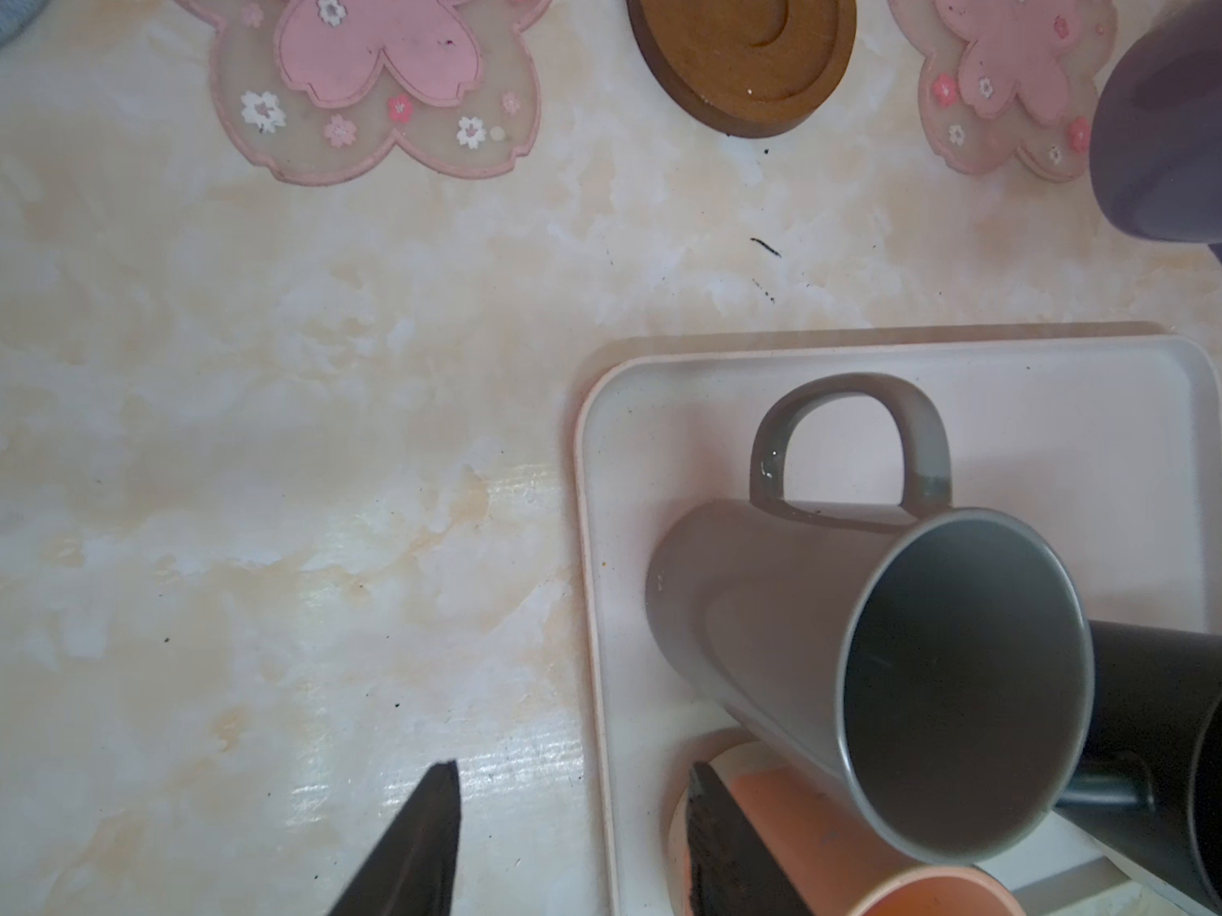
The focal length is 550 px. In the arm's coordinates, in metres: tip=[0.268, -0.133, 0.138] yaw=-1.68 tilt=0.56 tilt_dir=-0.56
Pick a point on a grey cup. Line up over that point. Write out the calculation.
Grey cup: pixel (861, 586)
Spot straight below the gripper: (490, 623)
Error right in the image ≈ 0.070 m
Error up in the image ≈ 0.028 m
Image right, in the arm's axes = (cos(yaw), sin(yaw)) = (cos(-1.68), sin(-1.68)) = (-0.109, -0.994)
Image up, in the arm's axes = (-sin(yaw), cos(yaw)) = (0.994, -0.109)
Move = error right × image right + error up × image up = 0.070 × (-0.109, -0.994) + 0.028 × (0.994, -0.109) = (0.020, -0.073) m
New position = tip + move = (0.268, -0.133) + (0.020, -0.073) = (0.288, -0.206) m
Length of the move = √(0.020² + (-0.073)²) = 0.076 m
Lined up before the move (within 0.02 m)? 0.076 ≥ 0.02, so no
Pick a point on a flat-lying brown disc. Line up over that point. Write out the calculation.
Flat-lying brown disc: pixel (748, 62)
Spot straight below the gripper: (490, 623)
Error right in the image ≈ 0.110 m
Error up in the image ≈ 0.225 m
Image right, in the arm's axes = (cos(yaw), sin(yaw)) = (cos(-1.68), sin(-1.68)) = (-0.109, -0.994)
Image up, in the arm's axes = (-sin(yaw), cos(yaw)) = (0.994, -0.109)
Move = error right × image right + error up × image up = 0.110 × (-0.109, -0.994) + 0.225 × (0.994, -0.109) = (0.212, -0.134) m
New position = tip + move = (0.268, -0.133) + (0.212, -0.134) = (0.480, -0.267) m
Length of the move = √(0.212² + (-0.134)²) = 0.251 m
Lined up before the move (within 0.02 m)? 0.251 ≥ 0.02, so no
